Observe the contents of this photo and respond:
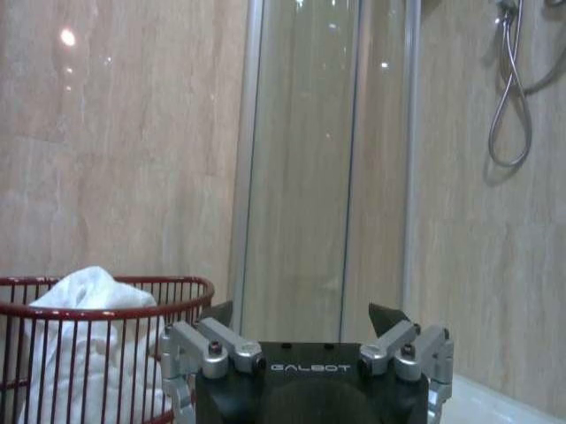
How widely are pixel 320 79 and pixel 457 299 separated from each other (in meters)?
0.861

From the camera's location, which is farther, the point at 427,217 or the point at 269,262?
the point at 427,217

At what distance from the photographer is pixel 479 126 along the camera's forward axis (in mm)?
1098

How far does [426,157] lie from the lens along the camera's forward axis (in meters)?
1.237

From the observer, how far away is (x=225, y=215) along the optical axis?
723 millimetres

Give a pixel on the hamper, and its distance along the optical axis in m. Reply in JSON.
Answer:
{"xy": [116, 314], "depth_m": 0.385}

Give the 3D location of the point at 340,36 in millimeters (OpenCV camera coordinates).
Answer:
(119, -293, 633)

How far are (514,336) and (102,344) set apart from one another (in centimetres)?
117.8

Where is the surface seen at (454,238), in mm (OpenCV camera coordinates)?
(660, 74, 1126)

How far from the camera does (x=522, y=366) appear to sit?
3.069ft

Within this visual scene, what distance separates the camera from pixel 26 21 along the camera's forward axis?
54.1 cm

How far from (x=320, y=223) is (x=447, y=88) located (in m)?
0.926

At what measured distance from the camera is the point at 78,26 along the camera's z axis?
1.894 feet

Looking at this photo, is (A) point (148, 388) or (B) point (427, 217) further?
(B) point (427, 217)

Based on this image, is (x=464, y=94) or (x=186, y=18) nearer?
(x=186, y=18)

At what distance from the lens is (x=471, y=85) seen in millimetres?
1134

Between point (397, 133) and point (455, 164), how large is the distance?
811mm

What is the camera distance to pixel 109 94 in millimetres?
598
